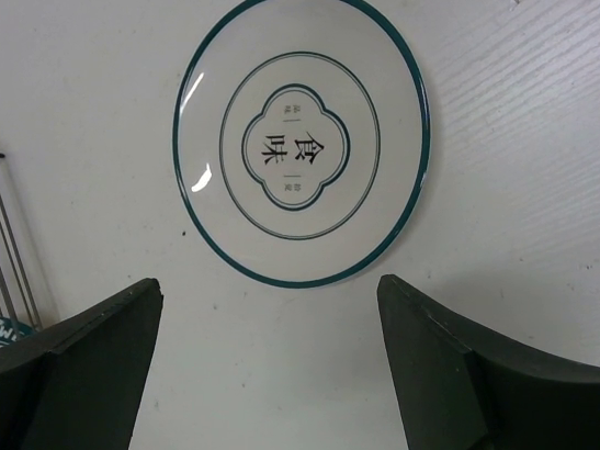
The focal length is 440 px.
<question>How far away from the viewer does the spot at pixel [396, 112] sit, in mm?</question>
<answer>~247 mm</answer>
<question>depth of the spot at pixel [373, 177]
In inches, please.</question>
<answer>~10.1 in</answer>
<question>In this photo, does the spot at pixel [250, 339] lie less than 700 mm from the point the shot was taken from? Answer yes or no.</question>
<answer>yes</answer>
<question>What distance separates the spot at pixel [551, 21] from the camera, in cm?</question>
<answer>~20.7 cm</answer>
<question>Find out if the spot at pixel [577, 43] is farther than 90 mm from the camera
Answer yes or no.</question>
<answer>yes</answer>
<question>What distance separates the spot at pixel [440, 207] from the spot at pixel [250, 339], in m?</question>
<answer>~0.167 m</answer>
